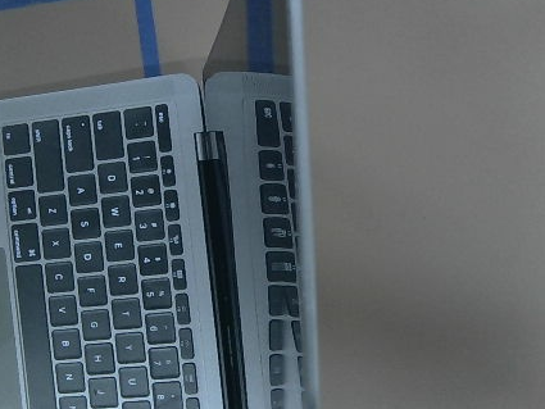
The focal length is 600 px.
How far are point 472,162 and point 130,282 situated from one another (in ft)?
0.671

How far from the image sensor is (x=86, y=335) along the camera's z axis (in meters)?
0.343

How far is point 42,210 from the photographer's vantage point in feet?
1.117

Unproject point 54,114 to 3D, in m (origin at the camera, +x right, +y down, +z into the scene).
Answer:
(-0.125, -0.052, 0.339)

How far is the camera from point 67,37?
34.1 centimetres

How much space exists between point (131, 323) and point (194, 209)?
75 mm

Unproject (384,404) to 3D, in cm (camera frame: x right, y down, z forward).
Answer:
(6.4, 11.5, 34.7)

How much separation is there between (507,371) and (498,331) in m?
0.023

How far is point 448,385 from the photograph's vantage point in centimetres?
34.3

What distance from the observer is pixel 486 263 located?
33.7cm

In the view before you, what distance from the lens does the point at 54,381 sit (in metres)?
0.346

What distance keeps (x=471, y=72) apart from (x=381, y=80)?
4.9 cm

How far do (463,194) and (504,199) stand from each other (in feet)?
0.074

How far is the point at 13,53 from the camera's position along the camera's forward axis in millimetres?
344

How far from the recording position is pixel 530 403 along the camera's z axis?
1.120 ft

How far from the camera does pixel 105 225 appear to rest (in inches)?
13.34

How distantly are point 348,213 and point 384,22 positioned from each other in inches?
4.27

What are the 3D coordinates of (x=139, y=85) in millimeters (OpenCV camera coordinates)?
(-76, -68, 335)
